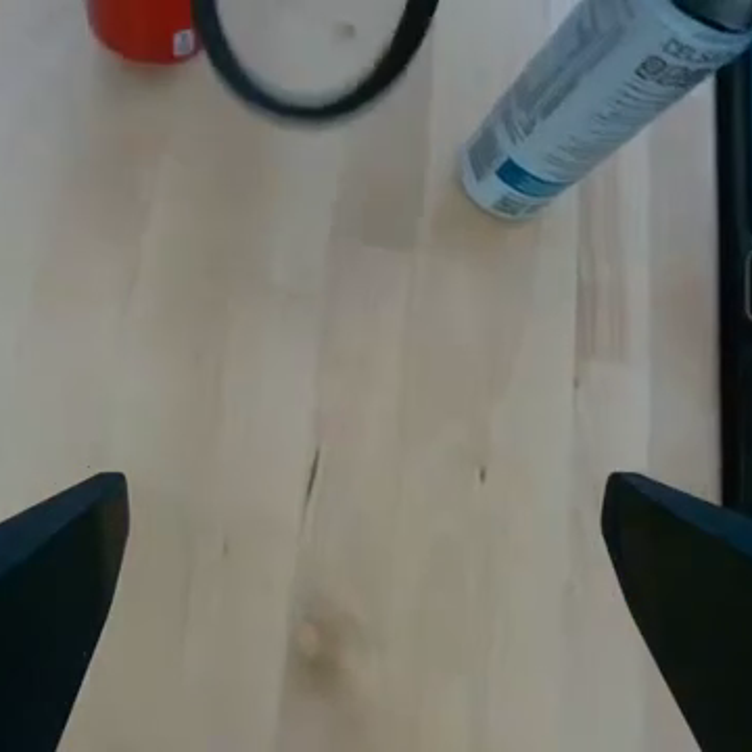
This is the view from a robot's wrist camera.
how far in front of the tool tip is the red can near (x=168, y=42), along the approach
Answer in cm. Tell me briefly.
27.4 centimetres in the pointing direction.
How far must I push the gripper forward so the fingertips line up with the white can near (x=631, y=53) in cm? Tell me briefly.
The white can near (x=631, y=53): 17.7 centimetres.
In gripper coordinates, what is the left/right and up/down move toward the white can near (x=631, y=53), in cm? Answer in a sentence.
To center the white can near (x=631, y=53) on the tool axis, the gripper moves 11.2 centimetres to the right and 8.5 centimetres up.
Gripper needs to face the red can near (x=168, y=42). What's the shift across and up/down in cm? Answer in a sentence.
It needs 7.5 centimetres to the left and 10.0 centimetres up.
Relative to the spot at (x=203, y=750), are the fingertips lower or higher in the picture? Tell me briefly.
In the picture, the fingertips appear higher than the spot at (x=203, y=750).
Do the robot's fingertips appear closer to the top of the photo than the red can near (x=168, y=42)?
No.
